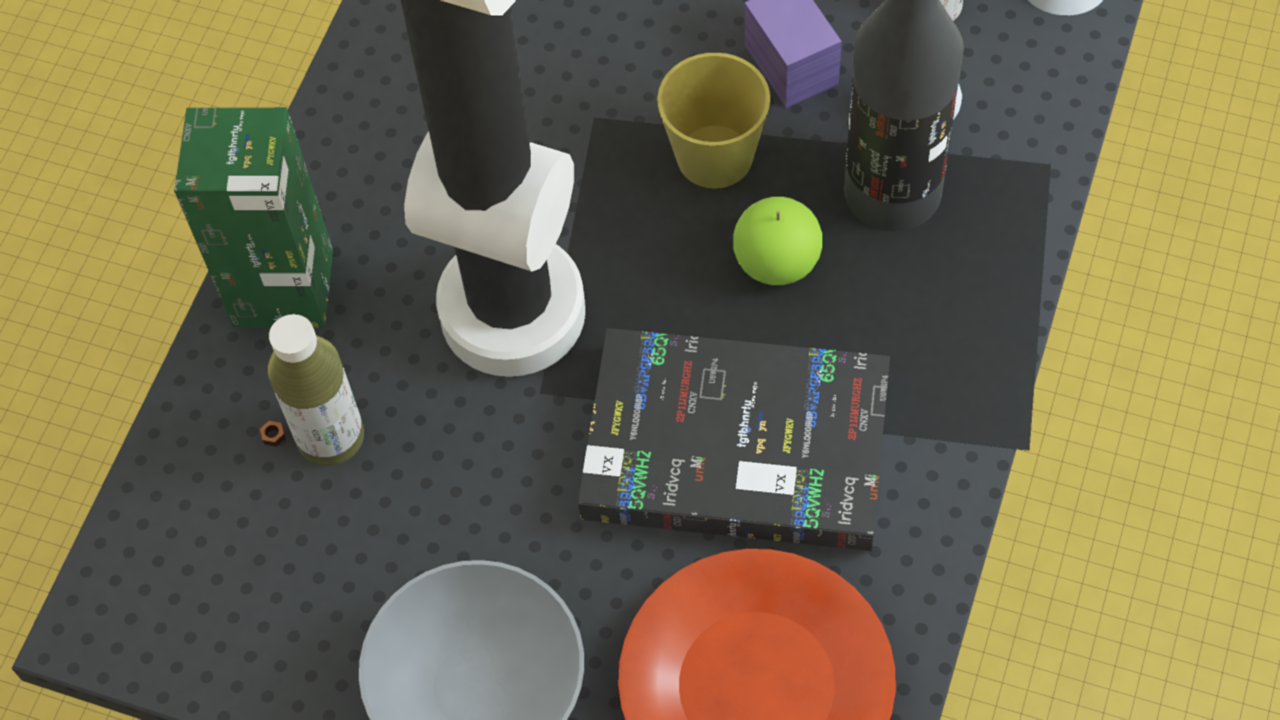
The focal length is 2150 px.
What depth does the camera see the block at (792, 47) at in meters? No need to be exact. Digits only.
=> 1.7
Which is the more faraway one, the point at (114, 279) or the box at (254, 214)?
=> point at (114, 279)
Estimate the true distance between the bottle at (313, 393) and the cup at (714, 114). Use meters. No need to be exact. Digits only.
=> 0.4
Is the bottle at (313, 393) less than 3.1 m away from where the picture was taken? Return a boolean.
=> True
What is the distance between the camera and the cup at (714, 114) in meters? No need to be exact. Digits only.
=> 1.7
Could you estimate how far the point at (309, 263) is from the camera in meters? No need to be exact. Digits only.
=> 1.6
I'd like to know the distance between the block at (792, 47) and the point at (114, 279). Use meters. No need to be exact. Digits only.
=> 1.4
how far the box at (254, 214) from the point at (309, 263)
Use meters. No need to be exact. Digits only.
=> 0.1
